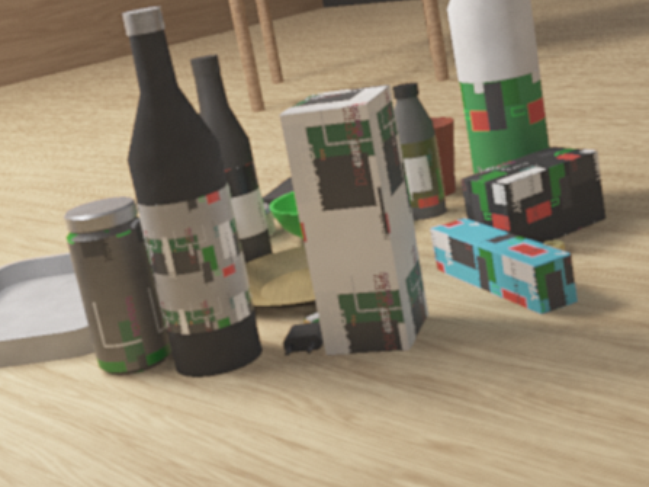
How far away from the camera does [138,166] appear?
2.912 ft

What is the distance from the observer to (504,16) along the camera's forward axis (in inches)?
44.43

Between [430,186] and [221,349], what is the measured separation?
415 millimetres

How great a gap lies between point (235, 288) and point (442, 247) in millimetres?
231

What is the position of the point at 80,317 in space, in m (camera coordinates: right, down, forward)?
(-0.247, 0.075, 1.141)

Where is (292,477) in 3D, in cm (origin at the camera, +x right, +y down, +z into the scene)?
(-2.1, 15.3, 73.3)

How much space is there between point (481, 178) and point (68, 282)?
0.493m

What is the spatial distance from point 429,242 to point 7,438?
486 millimetres

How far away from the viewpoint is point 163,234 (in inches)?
35.35

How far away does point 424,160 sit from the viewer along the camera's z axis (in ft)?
4.074

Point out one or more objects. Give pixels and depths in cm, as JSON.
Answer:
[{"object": "bottle", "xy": [186, 215], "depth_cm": 89.0}, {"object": "charger", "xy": [304, 337], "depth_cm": 93.8}, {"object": "jar", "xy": [116, 285], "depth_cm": 94.0}, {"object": "box", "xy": [356, 220], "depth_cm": 87.7}]

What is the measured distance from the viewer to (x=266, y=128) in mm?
2040

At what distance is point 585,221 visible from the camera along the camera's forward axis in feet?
3.676

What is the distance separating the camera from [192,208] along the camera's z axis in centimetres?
89.0

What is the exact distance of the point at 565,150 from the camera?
3.741 ft
